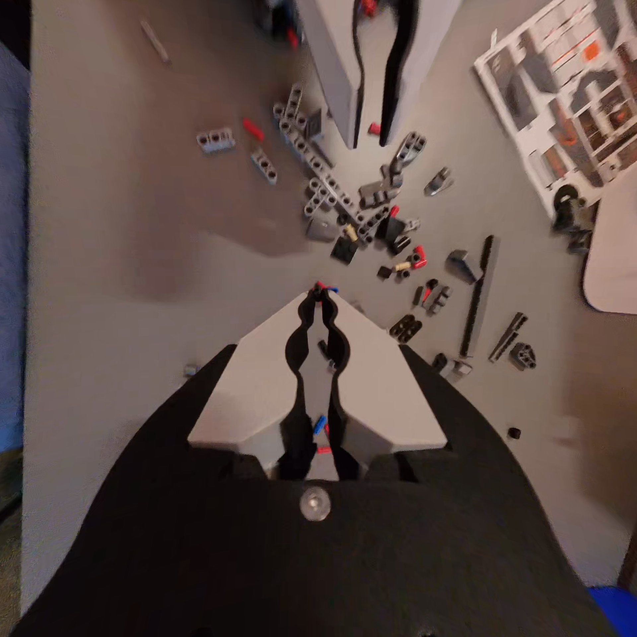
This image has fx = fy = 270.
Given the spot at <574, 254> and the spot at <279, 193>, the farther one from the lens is the spot at <574, 254>.
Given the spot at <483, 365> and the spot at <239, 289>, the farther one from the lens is the spot at <483, 365>.
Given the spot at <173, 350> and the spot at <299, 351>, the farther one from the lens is the spot at <173, 350>.
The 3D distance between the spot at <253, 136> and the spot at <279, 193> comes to 4.1 centimetres.
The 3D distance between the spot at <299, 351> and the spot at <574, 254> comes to 28.0 centimetres.
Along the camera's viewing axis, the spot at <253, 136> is 18.6 centimetres out.
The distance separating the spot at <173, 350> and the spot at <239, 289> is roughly 6.6 centimetres.
